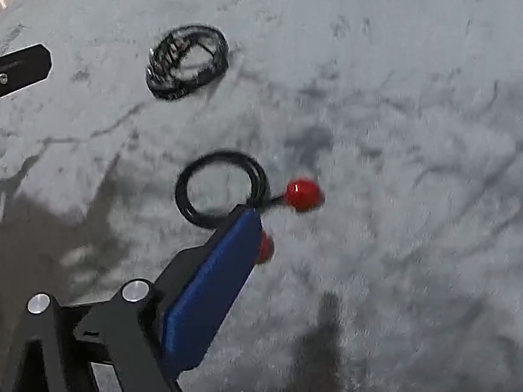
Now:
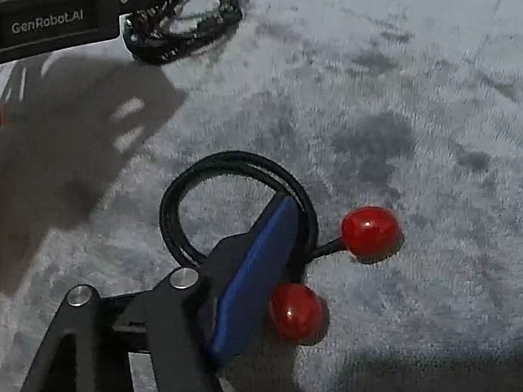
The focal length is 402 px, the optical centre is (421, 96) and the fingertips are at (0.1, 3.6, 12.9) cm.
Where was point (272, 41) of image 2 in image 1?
[248, 83]
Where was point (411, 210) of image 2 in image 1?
[328, 182]
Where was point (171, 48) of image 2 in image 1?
[180, 89]
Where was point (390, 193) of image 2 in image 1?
[316, 172]
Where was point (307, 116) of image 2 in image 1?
[268, 127]
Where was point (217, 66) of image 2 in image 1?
[212, 99]
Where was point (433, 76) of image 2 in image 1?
[350, 100]
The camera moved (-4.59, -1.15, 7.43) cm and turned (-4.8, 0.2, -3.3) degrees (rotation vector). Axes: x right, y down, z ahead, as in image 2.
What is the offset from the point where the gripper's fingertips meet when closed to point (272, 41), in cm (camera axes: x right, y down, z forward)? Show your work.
Same point in image 1: (248, 83)
Lens distortion: too large to triangulate
Estimated depth ≈ 16.4 cm
Right of the camera ≈ -6.4 cm
Down from the camera ≈ -2.4 cm
From the fingertips = (right, down, depth) - fingertips = (-6.4, -2.4, 16.4) - (0.1, 3.6, 12.9) = (-6.5, -6.0, 3.5) cm
Would closing now pinch that exact spot? no
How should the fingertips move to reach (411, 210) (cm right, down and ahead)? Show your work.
Same point in image 1: (328, 182)
Lens distortion: small
Corrected for the turn = (328, 182) rotated by (4.8, -0.2, 3.3) degrees = (324, 142)
Parallax in x = 324 - 411 = -87 px
Pixels from centre = 324 - 421 = -97 px
Depth = (focal length × move right - pixels from centre × move ahead) / parallax = (402 × (-4.59) - (-97) × 7.43) / (-87) = (-1845.18 - (-720.71)) / (-87) = -1124.47 / (-87) = 12.9 cm
Right of the camera = (x - centre x) × depth / focal length = (411 - 421) × 12.9 / 402 = -0.3 cm
Down from the camera = (y - centre y) × depth / focal length = (210 - 96) × 12.9 / 402 = 3.7 cm
From the fingertips = (right, down, depth) - fingertips = (-0.3, 3.7, 12.9) - (0.1, 3.6, 12.9) = (-0.4, 0.1, 0.0) cm
Would closing now pinch that exact spot? yes
